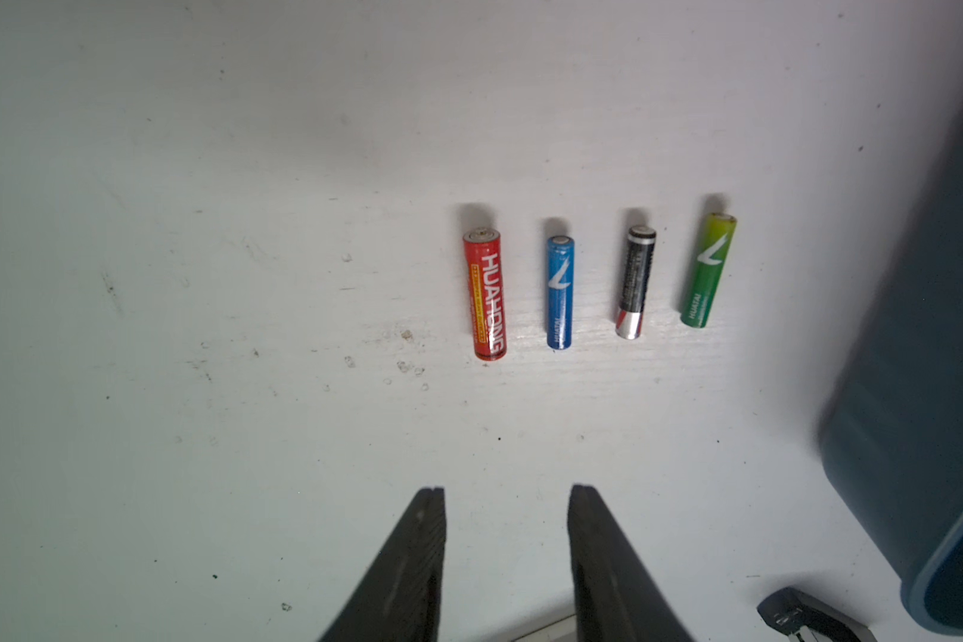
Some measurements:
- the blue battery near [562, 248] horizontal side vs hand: right
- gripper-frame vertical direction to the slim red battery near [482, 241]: up
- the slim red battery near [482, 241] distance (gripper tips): 0.077 m
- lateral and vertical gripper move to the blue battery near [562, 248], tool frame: right 0.018 m; up 0.033 m
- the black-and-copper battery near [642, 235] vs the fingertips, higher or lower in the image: higher
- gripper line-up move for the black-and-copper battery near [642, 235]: right 0.047 m; up 0.036 m
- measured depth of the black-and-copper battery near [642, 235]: 0.144 m
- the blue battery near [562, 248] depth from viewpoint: 0.144 m
